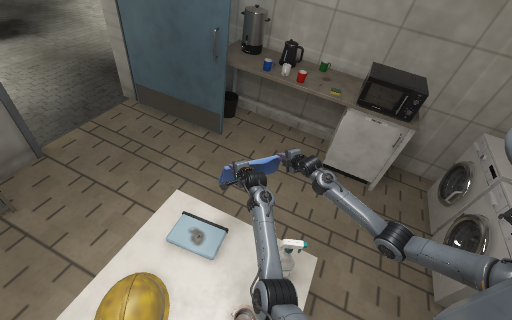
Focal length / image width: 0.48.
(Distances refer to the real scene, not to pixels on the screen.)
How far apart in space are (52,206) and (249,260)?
1875 mm

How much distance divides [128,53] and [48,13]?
3720 millimetres

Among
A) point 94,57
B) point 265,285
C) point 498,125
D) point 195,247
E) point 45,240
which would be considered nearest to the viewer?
point 265,285

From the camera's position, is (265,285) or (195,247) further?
(195,247)

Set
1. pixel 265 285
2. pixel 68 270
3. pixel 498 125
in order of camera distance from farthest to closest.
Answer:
pixel 498 125, pixel 68 270, pixel 265 285

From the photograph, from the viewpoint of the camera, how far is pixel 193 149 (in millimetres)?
2764

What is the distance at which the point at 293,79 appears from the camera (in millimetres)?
2367

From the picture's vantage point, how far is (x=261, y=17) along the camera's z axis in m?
2.398

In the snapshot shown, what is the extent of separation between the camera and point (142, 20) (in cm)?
243.6

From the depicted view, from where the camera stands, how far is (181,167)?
255.3 centimetres

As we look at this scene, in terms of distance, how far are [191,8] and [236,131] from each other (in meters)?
1.369

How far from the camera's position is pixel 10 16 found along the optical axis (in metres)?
4.500

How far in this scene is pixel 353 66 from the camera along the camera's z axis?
258.4 cm

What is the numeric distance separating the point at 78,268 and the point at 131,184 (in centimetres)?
78.0

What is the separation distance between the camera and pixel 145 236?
1143 millimetres

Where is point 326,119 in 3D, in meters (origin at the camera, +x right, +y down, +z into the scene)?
(0.860, -0.494, 3.068)

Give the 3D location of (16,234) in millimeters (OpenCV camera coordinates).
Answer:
(-1768, 550, 1856)

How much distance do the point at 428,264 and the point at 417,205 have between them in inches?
91.82

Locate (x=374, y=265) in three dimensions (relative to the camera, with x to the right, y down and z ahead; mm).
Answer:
(988, 879, 2096)

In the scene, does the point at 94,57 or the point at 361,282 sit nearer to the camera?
the point at 361,282

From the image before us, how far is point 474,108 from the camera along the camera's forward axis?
2369 millimetres

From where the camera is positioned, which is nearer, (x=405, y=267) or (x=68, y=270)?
(x=68, y=270)

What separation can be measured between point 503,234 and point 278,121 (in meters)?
2.403
